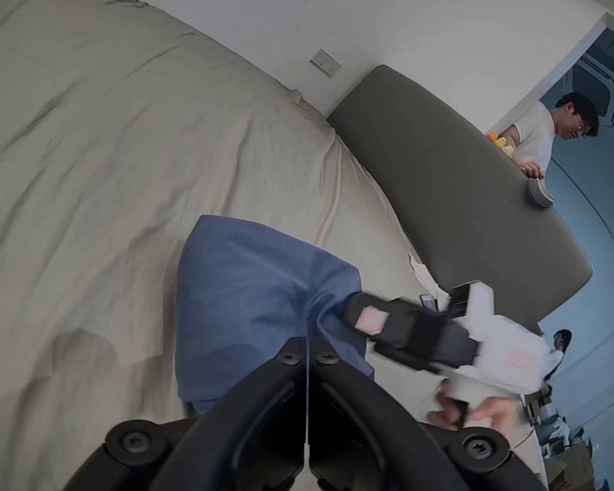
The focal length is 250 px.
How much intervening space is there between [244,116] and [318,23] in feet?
3.087

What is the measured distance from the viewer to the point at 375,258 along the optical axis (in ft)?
1.886

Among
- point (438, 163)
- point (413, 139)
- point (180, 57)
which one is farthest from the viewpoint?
point (413, 139)

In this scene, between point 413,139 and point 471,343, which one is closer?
point 471,343

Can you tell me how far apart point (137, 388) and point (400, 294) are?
53.8cm

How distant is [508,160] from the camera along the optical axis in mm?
656

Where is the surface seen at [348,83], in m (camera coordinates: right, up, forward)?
(0.253, 0.981, 1.289)

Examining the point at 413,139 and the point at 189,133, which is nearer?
the point at 189,133

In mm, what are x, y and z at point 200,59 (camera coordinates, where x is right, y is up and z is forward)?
(-340, 577, 595)

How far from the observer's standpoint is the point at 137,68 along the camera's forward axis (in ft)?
1.123

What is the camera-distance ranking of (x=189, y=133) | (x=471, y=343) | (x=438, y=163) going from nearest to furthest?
(x=471, y=343) → (x=189, y=133) → (x=438, y=163)

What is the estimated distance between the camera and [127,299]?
168 millimetres

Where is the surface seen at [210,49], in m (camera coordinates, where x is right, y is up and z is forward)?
(-0.389, 0.764, 0.735)

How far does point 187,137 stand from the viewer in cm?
34.2

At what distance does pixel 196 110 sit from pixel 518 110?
3.928 ft

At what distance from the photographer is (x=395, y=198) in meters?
0.983

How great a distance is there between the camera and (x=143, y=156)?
25.8 cm

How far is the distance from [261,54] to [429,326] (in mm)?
1393

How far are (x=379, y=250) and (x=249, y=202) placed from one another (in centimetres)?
38.7

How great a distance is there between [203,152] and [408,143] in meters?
0.912

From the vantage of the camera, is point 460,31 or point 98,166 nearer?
point 98,166

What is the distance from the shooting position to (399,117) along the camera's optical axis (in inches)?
40.25

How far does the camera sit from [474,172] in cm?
73.9
